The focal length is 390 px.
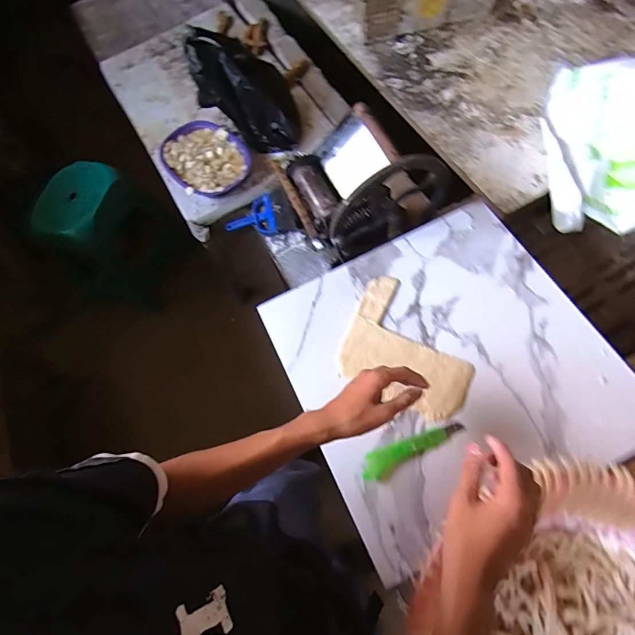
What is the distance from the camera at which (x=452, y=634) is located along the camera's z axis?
0.338 metres

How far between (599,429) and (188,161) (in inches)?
47.12

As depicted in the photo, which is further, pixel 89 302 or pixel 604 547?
pixel 89 302

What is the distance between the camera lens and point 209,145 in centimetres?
120.3

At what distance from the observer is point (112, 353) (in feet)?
5.763

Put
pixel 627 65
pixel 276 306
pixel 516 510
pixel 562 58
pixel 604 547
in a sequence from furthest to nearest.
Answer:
pixel 562 58
pixel 627 65
pixel 276 306
pixel 604 547
pixel 516 510

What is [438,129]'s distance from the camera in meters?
1.157

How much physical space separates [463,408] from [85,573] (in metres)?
0.539

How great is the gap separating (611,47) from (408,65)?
60.5 cm

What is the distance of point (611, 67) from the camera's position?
92.0 centimetres

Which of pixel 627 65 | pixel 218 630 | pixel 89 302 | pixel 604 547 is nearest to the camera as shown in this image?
pixel 218 630

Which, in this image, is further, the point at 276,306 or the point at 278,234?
the point at 278,234

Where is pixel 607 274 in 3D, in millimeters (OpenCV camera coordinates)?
(829, -124, 1120)

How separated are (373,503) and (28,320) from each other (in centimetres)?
157.3

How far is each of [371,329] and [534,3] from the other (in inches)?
54.06

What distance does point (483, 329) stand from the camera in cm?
68.1

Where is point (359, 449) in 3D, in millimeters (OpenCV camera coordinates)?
(67, 212, 629)

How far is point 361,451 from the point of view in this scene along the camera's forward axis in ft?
2.057

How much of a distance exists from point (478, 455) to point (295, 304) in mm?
428

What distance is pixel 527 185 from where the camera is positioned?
3.426 feet

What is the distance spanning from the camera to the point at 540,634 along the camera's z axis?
1.612 ft

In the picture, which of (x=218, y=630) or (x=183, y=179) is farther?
(x=183, y=179)

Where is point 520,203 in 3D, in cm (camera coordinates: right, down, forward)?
(52.4, -29.6, 101.5)
